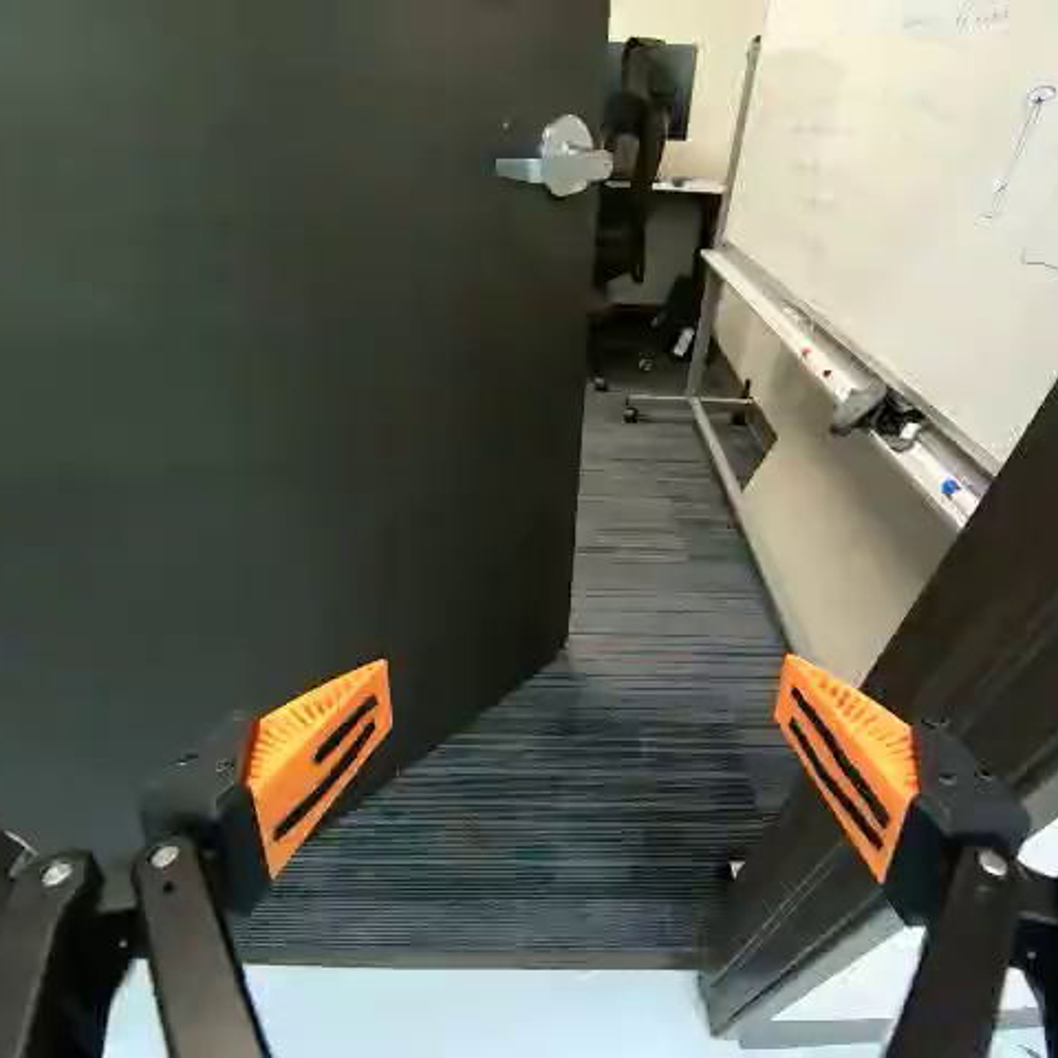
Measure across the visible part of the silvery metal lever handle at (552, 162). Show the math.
Real span ≈ 6.7 cm
Edges: (540, 144), (574, 193)
Apparent span = √((574 − 540)² + (193 − 144)²) = 60 px
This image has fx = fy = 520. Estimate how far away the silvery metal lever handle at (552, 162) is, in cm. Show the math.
Distance from the camera = focal length × real span ÷ apparent span = 520 × 6.7 ÷ 60 = 58.1 cm
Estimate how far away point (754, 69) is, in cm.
158.4
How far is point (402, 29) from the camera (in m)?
0.467
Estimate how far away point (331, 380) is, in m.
0.586
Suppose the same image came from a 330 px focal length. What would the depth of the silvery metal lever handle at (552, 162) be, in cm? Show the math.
Distance from the camera = focal length × real span ÷ apparent span = 330 × 6.7 ÷ 60 = 36.9 cm
